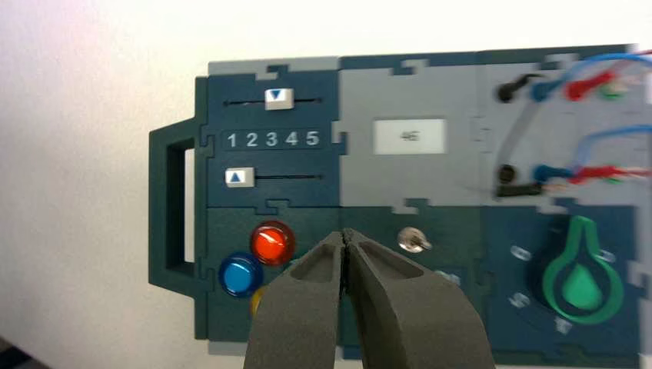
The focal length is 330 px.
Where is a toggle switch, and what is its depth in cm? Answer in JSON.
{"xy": [414, 241], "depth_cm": 22.6}
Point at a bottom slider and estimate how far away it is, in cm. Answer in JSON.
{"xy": [239, 177], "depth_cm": 22.8}
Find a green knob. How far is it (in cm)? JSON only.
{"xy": [582, 280], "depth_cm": 19.9}
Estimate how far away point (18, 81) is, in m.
0.357
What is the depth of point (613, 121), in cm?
21.9
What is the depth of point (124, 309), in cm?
34.0
